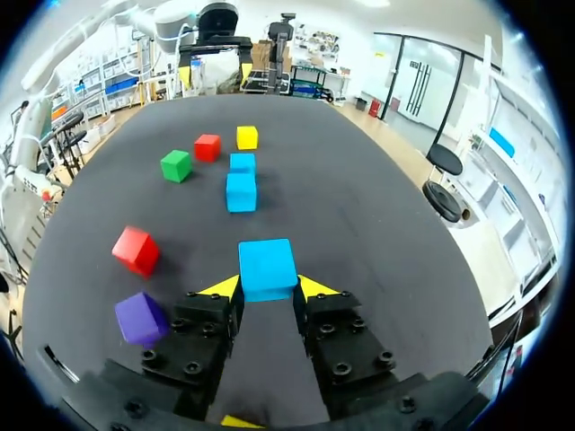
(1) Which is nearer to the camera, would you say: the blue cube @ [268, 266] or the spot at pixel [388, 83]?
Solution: blue cube @ [268, 266]
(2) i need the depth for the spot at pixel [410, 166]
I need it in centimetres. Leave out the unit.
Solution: 214.3
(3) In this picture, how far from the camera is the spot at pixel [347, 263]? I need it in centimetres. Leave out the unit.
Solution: 17.2
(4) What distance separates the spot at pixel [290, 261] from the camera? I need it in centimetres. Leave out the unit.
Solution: 9.6
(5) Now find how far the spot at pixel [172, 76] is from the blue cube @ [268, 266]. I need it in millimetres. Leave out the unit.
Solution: 2235
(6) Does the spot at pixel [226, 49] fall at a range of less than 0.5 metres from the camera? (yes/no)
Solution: yes
